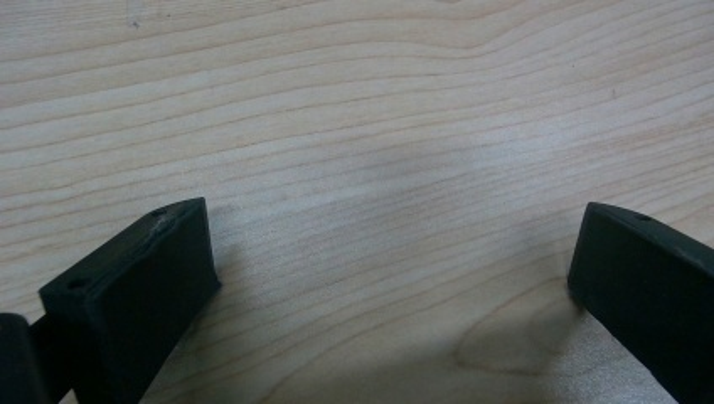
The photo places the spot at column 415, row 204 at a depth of 10.6 cm.
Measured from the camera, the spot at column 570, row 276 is 9.5 cm away.
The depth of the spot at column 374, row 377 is 8.7 cm.
